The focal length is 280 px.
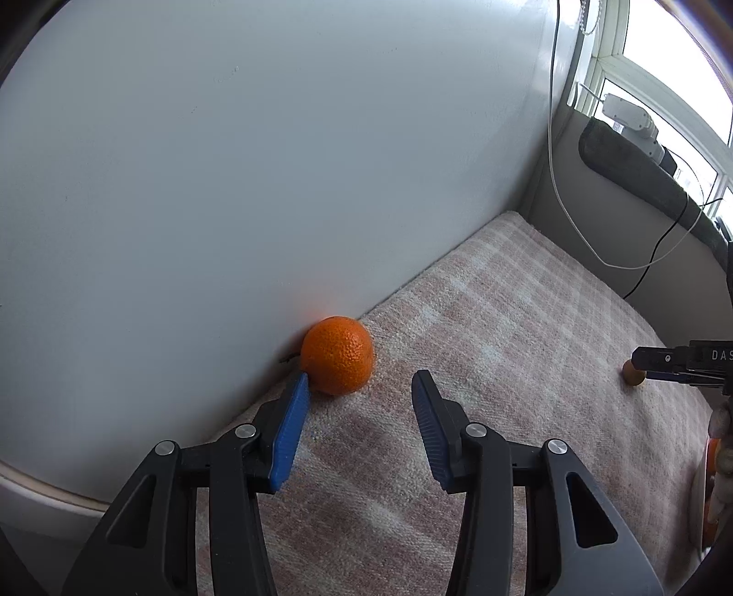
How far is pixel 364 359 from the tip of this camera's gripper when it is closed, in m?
0.015

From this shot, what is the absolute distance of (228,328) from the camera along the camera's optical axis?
8.5cm

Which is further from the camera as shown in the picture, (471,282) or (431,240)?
(471,282)

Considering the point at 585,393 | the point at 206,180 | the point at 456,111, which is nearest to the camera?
the point at 206,180

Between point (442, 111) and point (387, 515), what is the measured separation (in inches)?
6.78

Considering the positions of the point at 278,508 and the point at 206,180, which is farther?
the point at 278,508

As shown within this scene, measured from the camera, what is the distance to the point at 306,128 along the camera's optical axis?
2.38 inches

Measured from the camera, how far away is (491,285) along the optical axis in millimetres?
208

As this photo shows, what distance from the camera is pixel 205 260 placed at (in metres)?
0.063

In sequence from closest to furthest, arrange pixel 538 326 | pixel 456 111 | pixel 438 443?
pixel 438 443, pixel 456 111, pixel 538 326

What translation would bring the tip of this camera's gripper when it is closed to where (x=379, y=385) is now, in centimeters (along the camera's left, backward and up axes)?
(-1.0, -0.9, -0.6)

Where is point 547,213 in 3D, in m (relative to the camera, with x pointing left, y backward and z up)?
(-0.321, -0.389, 0.157)

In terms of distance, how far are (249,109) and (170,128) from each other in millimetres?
18

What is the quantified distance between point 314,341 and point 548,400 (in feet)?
0.481

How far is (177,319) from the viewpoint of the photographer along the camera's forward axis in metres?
0.065

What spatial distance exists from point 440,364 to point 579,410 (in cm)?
11.1

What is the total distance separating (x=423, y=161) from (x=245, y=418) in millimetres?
146

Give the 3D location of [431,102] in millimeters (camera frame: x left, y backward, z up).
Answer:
(-27, -87, 79)

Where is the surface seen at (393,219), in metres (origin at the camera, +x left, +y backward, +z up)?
(-0.015, -0.125, 0.039)

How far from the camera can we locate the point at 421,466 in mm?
112

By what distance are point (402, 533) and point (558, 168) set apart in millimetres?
509

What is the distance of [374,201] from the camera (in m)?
0.104

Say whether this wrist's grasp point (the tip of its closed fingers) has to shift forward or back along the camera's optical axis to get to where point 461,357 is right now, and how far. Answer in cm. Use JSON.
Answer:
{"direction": "forward", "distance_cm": 2.5}

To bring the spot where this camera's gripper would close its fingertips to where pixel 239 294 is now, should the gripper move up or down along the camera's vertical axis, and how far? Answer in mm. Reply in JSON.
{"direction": "up", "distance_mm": 38}

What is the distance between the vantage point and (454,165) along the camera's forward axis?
0.137 meters

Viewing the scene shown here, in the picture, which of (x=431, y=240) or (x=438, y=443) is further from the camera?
(x=431, y=240)

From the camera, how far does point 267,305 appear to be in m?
0.094
